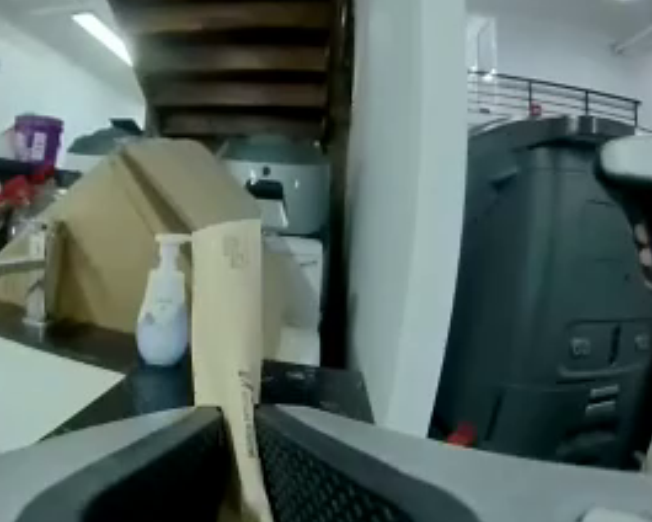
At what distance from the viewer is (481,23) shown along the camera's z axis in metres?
6.825

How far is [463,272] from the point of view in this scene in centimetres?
99.8

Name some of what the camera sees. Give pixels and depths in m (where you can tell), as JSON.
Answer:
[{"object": "long tan paper packet", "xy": [232, 395]}, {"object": "large cardboard box", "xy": [148, 232]}, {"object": "white pump bottle", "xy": [166, 306], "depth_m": 0.440}]

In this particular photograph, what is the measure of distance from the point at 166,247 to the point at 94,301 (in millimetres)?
218

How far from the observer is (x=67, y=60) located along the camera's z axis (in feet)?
9.321

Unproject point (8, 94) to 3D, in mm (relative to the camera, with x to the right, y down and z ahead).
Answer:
(-2606, -1370, 2186)

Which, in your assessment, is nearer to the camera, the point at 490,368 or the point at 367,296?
the point at 490,368

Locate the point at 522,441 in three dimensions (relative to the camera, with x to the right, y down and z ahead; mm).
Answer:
(465, 419, 816)

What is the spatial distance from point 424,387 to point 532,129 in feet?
2.012

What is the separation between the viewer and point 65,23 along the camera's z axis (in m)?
2.669

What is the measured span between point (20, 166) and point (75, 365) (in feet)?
2.305

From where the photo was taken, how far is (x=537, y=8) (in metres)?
6.180

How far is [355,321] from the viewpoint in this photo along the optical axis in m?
1.502

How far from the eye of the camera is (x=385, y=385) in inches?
34.15

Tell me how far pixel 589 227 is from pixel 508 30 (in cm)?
801.4

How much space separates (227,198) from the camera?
0.742m

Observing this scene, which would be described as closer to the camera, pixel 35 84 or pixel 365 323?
pixel 365 323

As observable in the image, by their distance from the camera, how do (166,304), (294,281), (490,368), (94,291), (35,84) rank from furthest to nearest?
(35,84) > (294,281) > (490,368) > (94,291) > (166,304)
